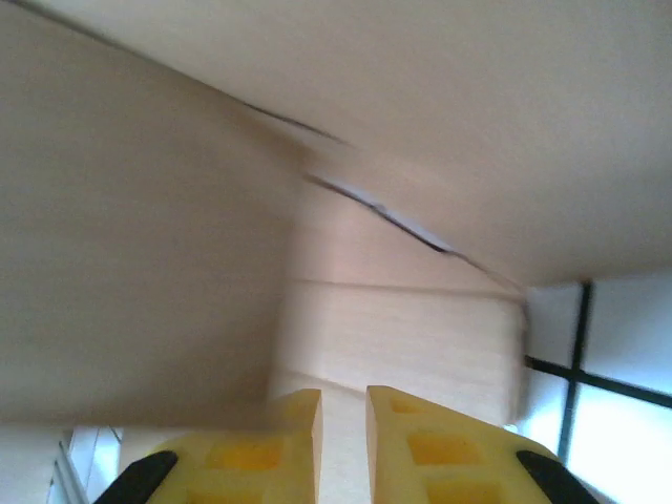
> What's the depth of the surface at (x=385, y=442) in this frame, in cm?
It's roughly 6.6 cm from the lens.
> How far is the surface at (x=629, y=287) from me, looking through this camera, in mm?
I'd estimate 129 mm.
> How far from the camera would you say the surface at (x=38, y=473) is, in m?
Estimated at 0.606 m.
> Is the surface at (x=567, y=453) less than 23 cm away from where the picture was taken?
Yes
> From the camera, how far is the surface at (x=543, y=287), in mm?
Looks like 148 mm.
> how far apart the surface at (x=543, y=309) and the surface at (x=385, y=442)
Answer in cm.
About 10.5 cm.
